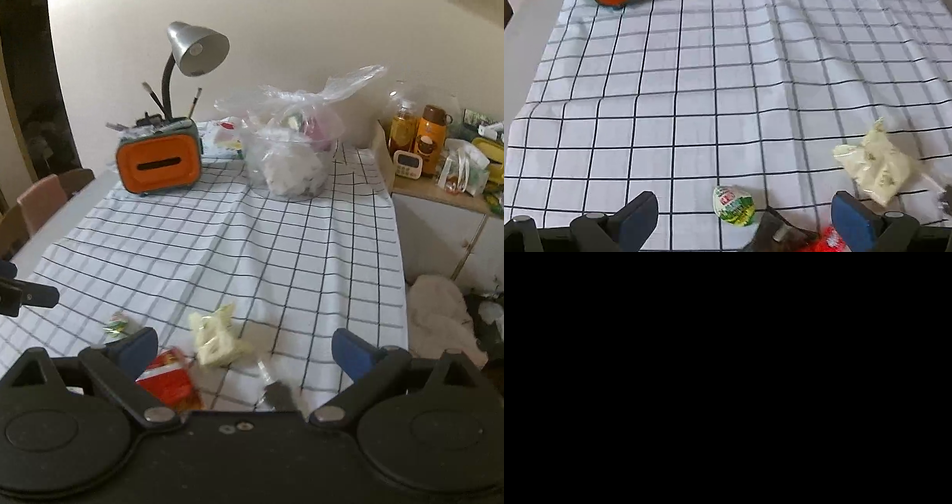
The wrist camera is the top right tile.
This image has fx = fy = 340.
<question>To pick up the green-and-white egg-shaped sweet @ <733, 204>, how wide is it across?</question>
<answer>About 4.1cm.</answer>
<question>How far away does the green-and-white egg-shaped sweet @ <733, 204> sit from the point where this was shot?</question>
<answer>Around 30.4cm.</answer>
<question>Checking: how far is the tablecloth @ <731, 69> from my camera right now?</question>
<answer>Roughly 41.9cm from the viewpoint.</answer>
